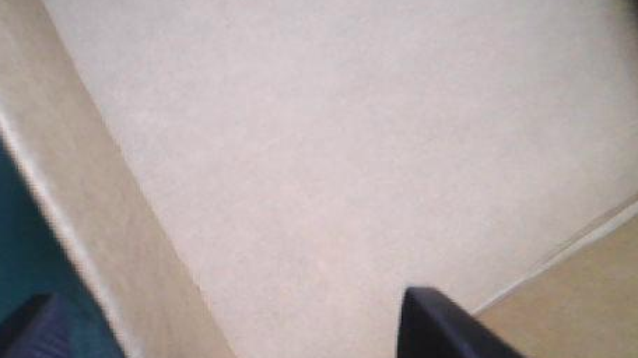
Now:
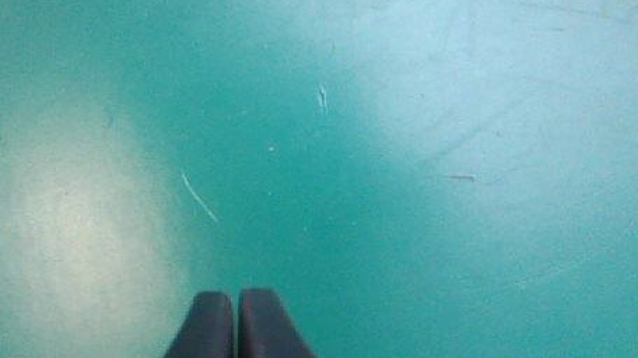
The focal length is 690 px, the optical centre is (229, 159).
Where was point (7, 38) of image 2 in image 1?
out of view
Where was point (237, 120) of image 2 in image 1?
out of view
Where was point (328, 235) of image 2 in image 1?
out of view
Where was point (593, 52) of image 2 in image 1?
out of view
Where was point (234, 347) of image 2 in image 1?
on the gripper
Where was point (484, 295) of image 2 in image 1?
out of view
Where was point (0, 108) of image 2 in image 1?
out of view
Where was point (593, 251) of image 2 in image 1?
out of view
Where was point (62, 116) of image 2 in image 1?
out of view
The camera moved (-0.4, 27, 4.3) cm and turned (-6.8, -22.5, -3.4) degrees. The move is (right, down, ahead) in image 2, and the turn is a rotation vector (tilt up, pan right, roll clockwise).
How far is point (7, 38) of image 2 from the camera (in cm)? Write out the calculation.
In image 1: out of view, so can't triangulate
Depth ≈ 23.7 cm
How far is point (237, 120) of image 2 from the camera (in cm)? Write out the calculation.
In image 1: out of view, so can't triangulate
Depth ≈ 22.9 cm
